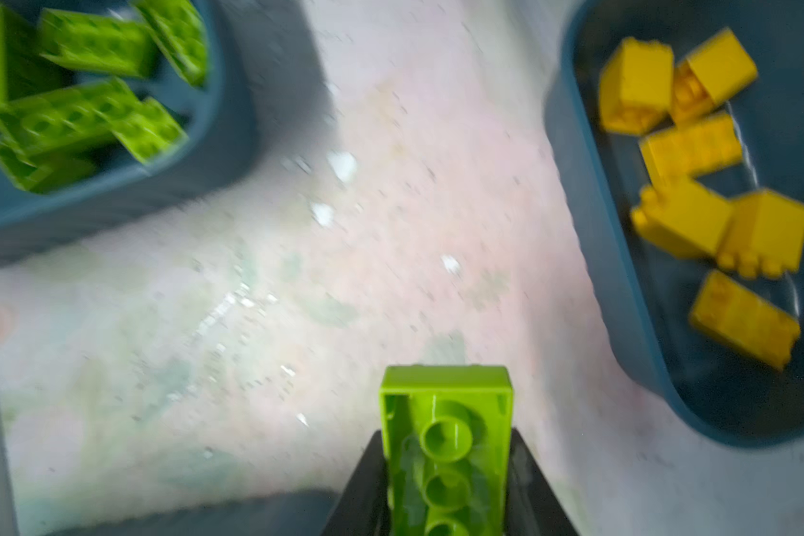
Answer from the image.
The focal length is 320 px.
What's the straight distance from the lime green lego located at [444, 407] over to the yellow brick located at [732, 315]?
approx. 0.235 meters

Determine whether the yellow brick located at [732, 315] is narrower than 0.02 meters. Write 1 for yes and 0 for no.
0

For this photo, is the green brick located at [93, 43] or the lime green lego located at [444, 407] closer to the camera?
the lime green lego

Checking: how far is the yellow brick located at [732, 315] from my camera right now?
approx. 0.212 meters

